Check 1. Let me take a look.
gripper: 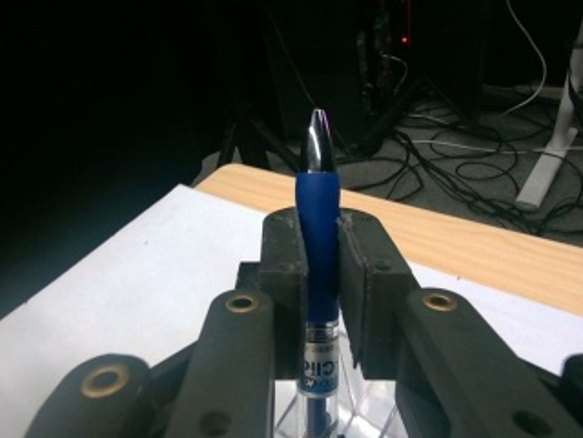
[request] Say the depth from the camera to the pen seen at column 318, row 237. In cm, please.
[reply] approx. 10.3 centimeters
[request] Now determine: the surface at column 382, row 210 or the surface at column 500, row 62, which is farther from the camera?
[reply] the surface at column 500, row 62
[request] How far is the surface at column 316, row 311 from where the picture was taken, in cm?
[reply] approx. 10.5 centimeters
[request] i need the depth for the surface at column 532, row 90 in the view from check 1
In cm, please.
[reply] approx. 171.5 centimeters
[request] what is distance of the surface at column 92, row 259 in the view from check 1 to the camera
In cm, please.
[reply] approx. 48.1 centimeters
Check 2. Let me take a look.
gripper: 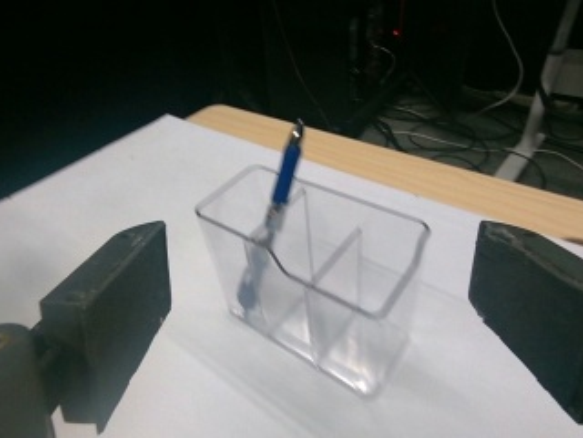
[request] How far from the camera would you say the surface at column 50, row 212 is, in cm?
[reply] approx. 43.2 centimeters
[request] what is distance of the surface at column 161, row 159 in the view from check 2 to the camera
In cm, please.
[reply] approx. 49.9 centimeters
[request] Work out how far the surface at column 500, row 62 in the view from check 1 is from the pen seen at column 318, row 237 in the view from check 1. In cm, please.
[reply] approx. 192.7 centimeters
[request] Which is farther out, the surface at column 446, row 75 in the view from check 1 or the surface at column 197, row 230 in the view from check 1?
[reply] the surface at column 446, row 75 in the view from check 1
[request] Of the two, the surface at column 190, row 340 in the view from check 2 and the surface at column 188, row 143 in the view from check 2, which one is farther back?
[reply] the surface at column 188, row 143 in the view from check 2
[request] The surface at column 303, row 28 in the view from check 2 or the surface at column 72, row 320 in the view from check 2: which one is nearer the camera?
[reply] the surface at column 72, row 320 in the view from check 2
